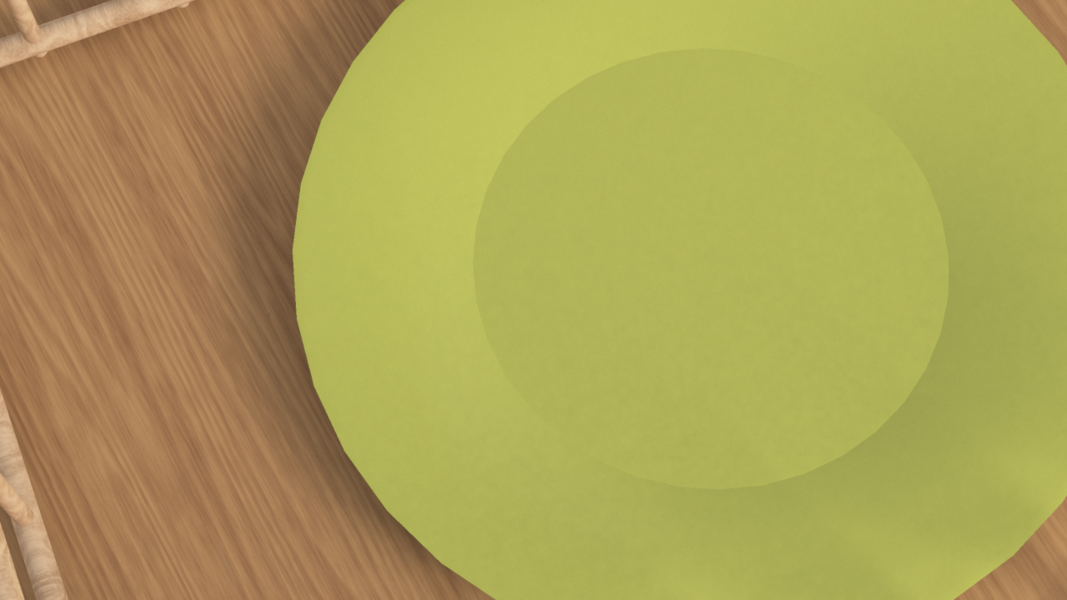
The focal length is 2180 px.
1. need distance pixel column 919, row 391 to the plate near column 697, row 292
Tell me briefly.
About 69 mm apart.
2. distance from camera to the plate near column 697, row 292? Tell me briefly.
Looks like 626 mm.
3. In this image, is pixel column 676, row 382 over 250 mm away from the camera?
Yes.
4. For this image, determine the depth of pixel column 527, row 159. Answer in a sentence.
Its depth is about 642 mm.
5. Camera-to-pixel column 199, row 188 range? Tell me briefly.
Estimated at 644 mm.
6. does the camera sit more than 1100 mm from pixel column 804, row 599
No.
